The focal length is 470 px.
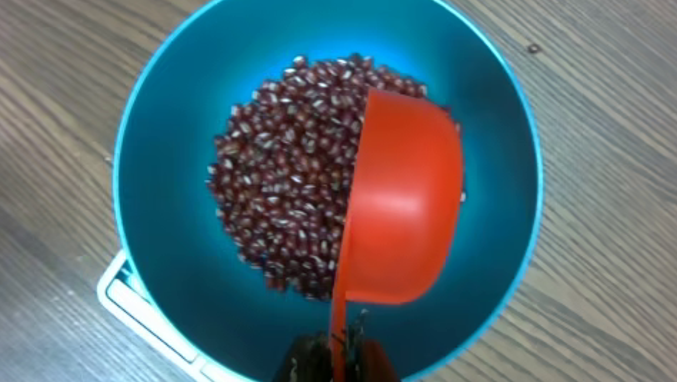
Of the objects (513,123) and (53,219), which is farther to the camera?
(53,219)

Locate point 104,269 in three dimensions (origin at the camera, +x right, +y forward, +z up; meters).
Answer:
(-0.146, 0.292, -0.049)

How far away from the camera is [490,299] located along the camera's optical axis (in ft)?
0.59

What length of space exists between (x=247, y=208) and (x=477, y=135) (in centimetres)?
11.6

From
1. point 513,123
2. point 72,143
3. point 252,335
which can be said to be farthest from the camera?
point 72,143

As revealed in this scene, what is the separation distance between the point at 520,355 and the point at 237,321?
17.4 cm

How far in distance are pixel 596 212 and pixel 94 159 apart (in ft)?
1.01

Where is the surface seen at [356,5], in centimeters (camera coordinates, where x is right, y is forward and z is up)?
(0.8, 19.4, 7.8)

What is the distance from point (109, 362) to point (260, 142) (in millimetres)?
181

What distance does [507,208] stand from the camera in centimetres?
19.2

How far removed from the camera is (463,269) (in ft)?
0.69

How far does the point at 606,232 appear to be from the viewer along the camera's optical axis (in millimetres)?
271

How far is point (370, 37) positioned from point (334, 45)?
0.061ft

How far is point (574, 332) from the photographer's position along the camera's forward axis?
274 millimetres

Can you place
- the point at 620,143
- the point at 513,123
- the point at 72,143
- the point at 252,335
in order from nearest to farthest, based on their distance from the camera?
the point at 513,123 < the point at 252,335 < the point at 620,143 < the point at 72,143

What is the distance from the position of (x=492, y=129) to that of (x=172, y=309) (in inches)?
6.04

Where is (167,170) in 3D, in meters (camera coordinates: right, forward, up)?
(-0.076, 0.209, 0.009)

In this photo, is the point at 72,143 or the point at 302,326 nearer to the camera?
the point at 302,326

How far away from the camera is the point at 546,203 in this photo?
0.27 m

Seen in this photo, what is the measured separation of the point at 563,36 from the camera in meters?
0.27

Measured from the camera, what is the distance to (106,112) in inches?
11.36

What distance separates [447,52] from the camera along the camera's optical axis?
19.5 cm

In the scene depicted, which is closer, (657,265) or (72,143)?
(657,265)
